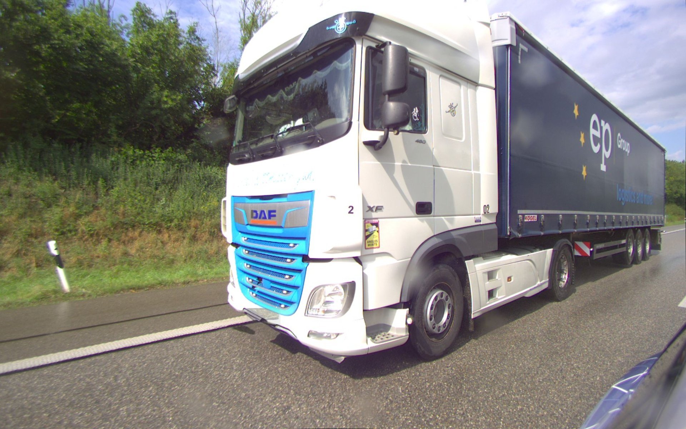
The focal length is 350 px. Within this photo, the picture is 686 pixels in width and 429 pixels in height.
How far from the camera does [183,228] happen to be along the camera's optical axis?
11103 mm

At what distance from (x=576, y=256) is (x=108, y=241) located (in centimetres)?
1152

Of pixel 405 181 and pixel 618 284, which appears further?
pixel 618 284

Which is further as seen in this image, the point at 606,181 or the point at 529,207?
the point at 606,181

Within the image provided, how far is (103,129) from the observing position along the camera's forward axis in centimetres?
1457

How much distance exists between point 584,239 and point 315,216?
271 inches

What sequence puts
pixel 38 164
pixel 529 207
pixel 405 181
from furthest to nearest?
pixel 38 164, pixel 529 207, pixel 405 181

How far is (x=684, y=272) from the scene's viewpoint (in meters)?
8.89

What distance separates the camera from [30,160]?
11.1 metres

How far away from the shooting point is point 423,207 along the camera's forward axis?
11.5 feet

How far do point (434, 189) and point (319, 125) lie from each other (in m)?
1.33

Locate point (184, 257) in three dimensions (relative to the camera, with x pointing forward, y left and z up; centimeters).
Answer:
(1018, 442, -130)

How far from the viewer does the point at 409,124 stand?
3619 millimetres

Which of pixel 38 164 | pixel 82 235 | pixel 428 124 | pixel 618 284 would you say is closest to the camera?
pixel 428 124

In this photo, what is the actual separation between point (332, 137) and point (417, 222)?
3.68ft

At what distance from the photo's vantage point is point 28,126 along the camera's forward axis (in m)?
11.7

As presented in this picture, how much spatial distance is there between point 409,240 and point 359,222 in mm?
598

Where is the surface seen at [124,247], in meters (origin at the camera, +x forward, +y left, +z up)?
(9.48, 5.71, -0.97)

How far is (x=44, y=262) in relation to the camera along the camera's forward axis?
8.30 meters

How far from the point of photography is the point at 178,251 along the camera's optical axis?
1023cm

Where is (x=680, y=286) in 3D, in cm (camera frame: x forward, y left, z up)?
(718, -692, -149)

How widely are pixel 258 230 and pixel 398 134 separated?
2.21m

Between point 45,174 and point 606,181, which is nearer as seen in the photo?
point 606,181
